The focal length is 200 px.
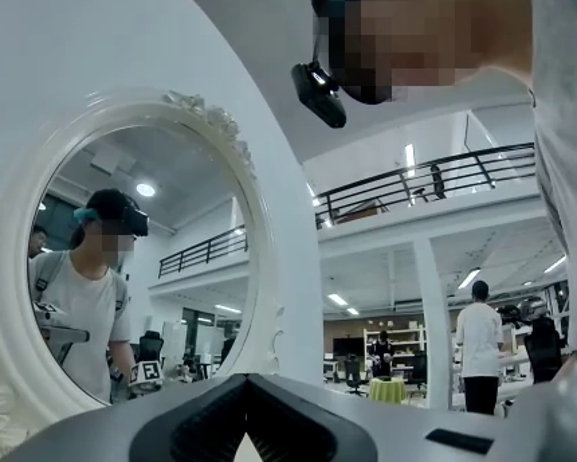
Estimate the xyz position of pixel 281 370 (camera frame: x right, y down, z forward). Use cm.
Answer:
(-0.5, 35.2, 44.5)

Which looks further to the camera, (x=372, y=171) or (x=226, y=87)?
(x=372, y=171)

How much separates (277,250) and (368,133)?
4.740 m

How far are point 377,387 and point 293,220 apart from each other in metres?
3.677

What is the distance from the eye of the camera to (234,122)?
0.502 meters

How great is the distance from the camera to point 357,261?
343.0 centimetres

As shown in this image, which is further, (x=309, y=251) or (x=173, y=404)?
(x=309, y=251)

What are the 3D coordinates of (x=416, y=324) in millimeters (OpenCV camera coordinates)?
(4259, 2755, 5811)

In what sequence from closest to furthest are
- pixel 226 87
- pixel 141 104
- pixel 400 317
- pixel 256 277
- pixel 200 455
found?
pixel 200 455 < pixel 141 104 < pixel 256 277 < pixel 226 87 < pixel 400 317

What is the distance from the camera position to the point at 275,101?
3965 millimetres

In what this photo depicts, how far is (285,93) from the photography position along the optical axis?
3.855 metres

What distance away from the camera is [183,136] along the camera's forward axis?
0.420 meters

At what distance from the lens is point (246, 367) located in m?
0.341

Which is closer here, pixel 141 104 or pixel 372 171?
pixel 141 104

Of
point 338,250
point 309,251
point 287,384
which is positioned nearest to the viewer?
point 287,384

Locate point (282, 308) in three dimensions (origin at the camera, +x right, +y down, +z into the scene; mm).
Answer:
(-11, 197, 499)

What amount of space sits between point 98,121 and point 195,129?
0.233 meters

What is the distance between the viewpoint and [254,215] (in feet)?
1.816

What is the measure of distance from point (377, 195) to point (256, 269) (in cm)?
363.1

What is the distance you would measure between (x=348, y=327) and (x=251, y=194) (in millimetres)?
7150

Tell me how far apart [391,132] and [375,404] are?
528.9 centimetres

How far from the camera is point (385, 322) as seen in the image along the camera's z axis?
244.16 inches

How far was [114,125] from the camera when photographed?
0.256 meters
